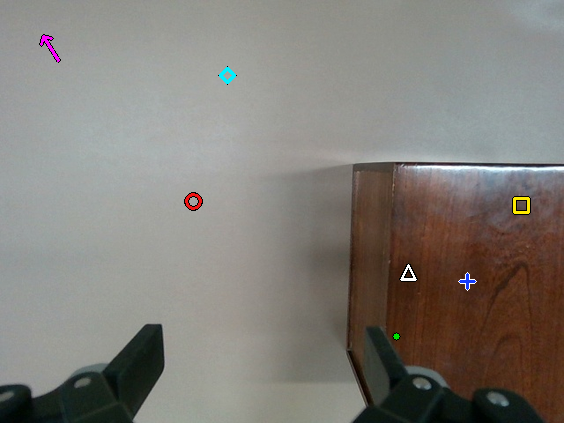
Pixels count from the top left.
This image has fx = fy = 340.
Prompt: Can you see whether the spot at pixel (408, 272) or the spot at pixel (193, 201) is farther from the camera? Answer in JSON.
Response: {"answer": "spot at pixel (193, 201)"}

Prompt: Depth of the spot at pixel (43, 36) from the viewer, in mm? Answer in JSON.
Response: {"answer_mm": 557}

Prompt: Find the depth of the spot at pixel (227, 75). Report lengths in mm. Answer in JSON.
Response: {"answer_mm": 568}

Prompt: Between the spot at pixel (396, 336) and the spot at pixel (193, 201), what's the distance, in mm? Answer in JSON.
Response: {"answer_mm": 387}

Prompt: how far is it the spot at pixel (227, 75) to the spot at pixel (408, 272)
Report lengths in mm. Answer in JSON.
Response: {"answer_mm": 421}

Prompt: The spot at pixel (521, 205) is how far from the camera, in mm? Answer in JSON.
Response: {"answer_mm": 387}

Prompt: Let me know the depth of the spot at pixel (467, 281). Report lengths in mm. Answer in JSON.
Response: {"answer_mm": 398}

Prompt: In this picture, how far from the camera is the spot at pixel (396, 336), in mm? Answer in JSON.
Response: {"answer_mm": 406}

